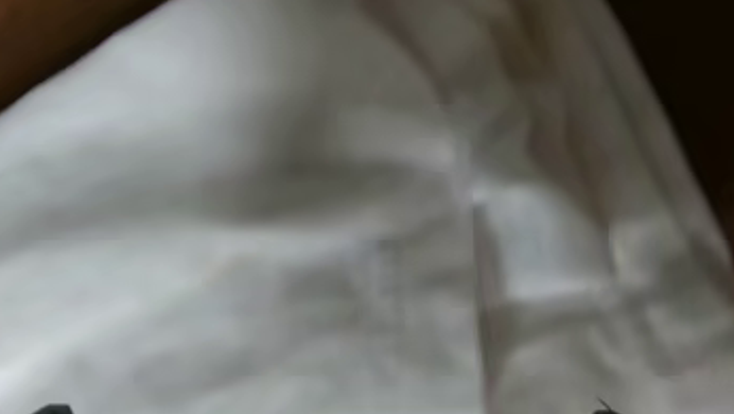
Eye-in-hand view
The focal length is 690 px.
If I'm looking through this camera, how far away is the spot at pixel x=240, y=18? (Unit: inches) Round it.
6
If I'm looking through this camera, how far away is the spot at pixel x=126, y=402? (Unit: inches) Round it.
7
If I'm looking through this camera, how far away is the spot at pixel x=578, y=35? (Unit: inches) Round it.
5
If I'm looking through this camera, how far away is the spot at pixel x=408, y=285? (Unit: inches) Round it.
6
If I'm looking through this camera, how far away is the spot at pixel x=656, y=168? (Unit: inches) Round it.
5
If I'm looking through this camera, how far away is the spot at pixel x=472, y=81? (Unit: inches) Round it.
5
